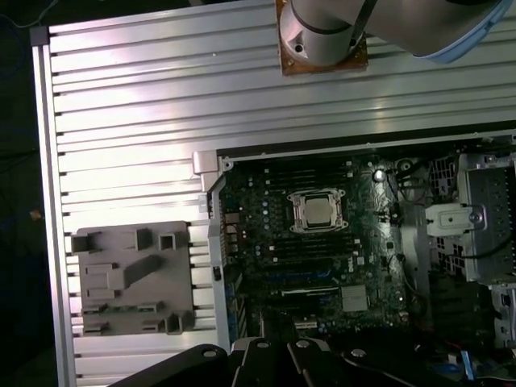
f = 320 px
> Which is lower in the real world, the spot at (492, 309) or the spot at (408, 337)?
The spot at (408, 337).
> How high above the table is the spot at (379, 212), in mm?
About 20 millimeters.
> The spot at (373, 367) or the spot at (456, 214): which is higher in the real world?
The spot at (373, 367).
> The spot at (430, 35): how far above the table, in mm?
About 199 millimeters.
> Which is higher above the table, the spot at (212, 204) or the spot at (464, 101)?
The spot at (212, 204).
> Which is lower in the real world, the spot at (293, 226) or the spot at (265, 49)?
The spot at (265, 49).
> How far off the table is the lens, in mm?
About 583 millimeters.
